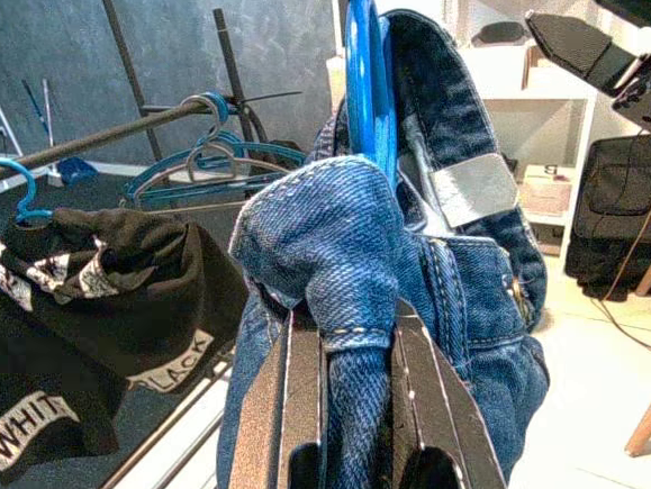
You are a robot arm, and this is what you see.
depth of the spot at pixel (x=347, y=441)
73 mm
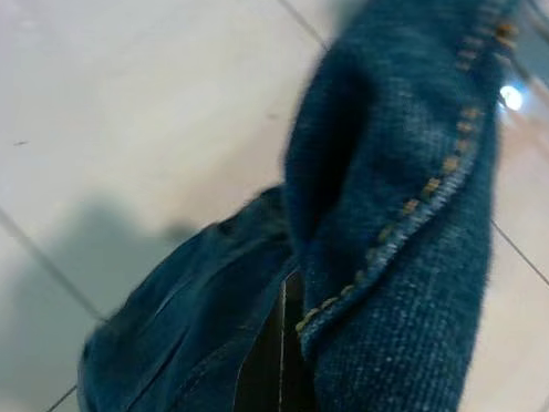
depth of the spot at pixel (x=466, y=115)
67 mm
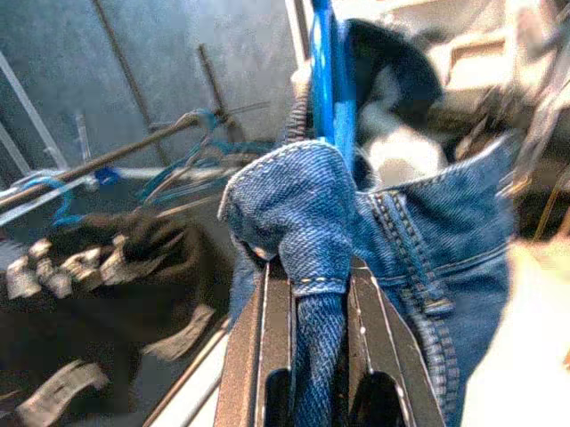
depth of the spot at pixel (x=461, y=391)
134 mm
